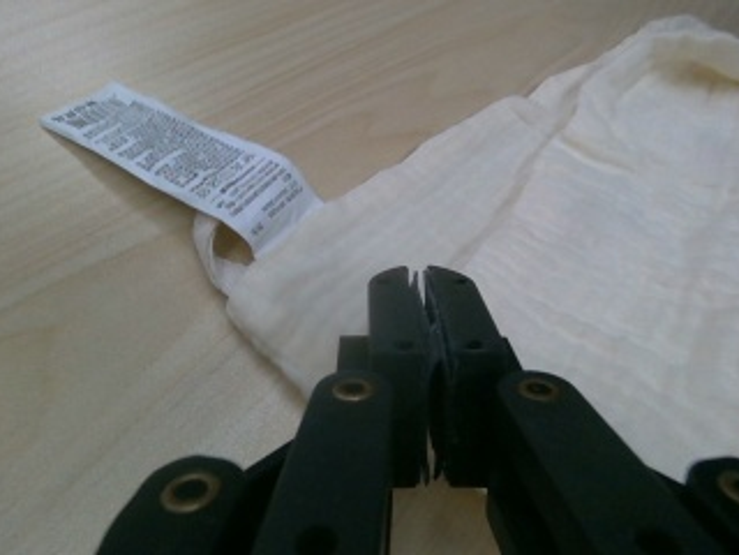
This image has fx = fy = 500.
Question: How far from the camera would you say the spot at pixel (393, 156) is? Roughly is fine.
Answer: 17 centimetres

Question: From the camera's point of view, how much farther is the spot at pixel (54, 126) than the spot at pixel (280, 417)? Roughly is fine.
Answer: 4 centimetres

Question: What is the distance between the camera and the spot at pixel (675, 237)? Roughly is fine.
Answer: 16 centimetres

